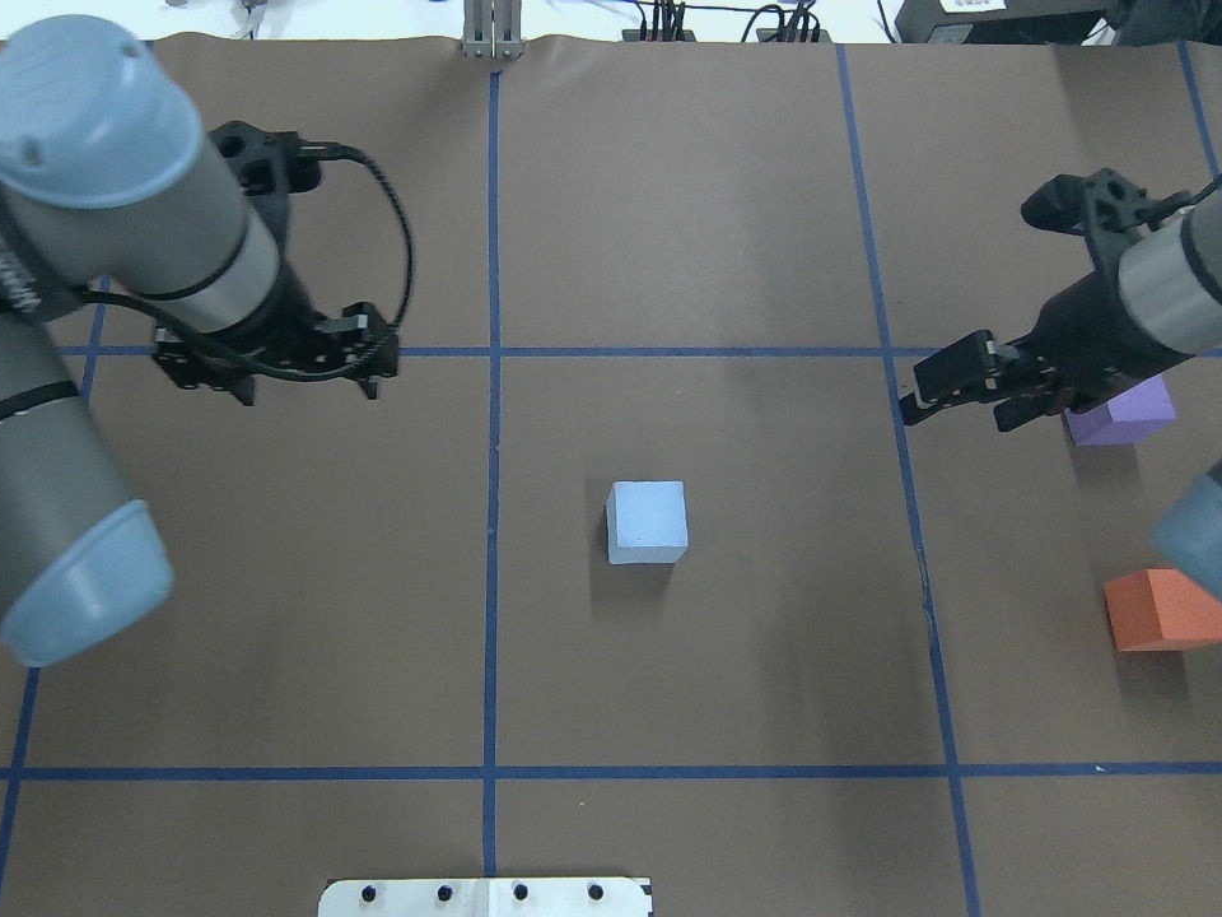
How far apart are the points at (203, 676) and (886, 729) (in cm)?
59.9
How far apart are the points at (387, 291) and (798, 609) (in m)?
0.51
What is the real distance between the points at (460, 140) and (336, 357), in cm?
50.3
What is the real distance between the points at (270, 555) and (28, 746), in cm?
25.4
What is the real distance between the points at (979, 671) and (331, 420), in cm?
63.8
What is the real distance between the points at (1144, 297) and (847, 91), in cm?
61.0
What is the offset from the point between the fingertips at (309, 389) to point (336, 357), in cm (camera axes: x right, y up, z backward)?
3.3, 1.5, 6.8
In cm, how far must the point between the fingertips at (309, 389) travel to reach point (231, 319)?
18.3
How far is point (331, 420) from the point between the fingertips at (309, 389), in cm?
22.2
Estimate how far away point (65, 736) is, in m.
0.76
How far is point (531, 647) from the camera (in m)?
0.79
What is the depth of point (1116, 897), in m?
0.73
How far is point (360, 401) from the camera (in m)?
0.88
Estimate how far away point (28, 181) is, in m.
0.34
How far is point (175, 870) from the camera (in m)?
0.73
